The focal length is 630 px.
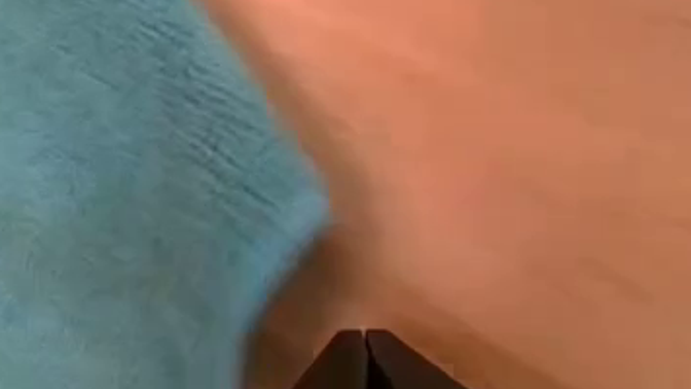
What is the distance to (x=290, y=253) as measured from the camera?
0.12 meters

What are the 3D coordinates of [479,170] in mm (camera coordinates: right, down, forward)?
(23, -4, 110)

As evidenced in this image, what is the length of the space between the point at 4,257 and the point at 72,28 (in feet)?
0.20

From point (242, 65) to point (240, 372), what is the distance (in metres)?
0.06

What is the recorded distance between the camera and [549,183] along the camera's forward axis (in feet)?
0.35

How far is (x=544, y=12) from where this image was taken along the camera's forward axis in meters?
0.11

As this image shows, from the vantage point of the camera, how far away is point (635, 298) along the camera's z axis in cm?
9.9

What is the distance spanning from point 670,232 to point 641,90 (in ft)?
0.07

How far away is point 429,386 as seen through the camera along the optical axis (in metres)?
0.08

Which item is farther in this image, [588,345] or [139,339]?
[139,339]

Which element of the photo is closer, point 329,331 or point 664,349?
point 664,349

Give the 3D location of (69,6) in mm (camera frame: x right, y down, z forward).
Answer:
(-65, -44, 147)

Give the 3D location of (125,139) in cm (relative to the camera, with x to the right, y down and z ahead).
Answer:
(-4.9, -1.2, 14.0)

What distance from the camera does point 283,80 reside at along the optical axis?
0.415 ft

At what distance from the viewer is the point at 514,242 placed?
10.7 centimetres

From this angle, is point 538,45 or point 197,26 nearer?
point 538,45

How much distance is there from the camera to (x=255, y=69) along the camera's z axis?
129mm

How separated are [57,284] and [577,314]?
11.7cm

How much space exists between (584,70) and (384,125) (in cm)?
3.4

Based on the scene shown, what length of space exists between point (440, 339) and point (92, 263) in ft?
0.28

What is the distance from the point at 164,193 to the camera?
13.6cm
